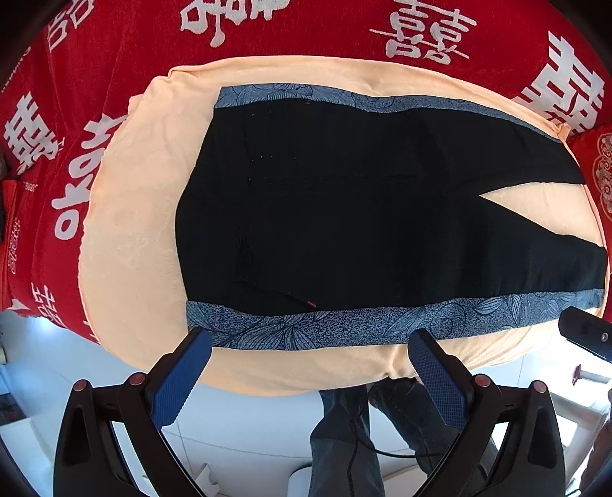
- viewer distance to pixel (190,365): 9cm
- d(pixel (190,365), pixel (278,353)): 18cm
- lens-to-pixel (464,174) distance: 25cm
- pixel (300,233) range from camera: 24cm
